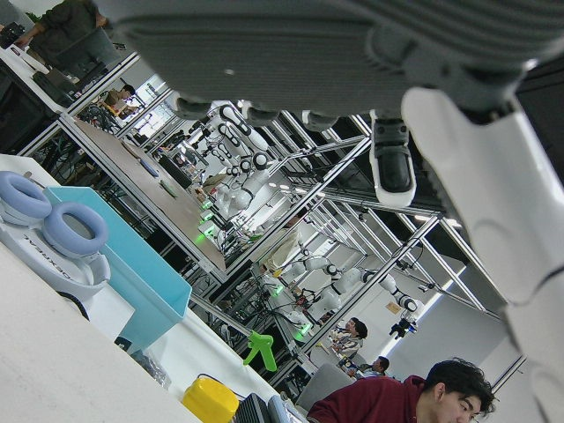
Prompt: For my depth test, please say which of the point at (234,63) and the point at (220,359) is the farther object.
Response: the point at (220,359)

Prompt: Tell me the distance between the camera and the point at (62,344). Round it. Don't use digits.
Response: forty-one centimetres

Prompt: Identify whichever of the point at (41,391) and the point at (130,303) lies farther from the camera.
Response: the point at (130,303)

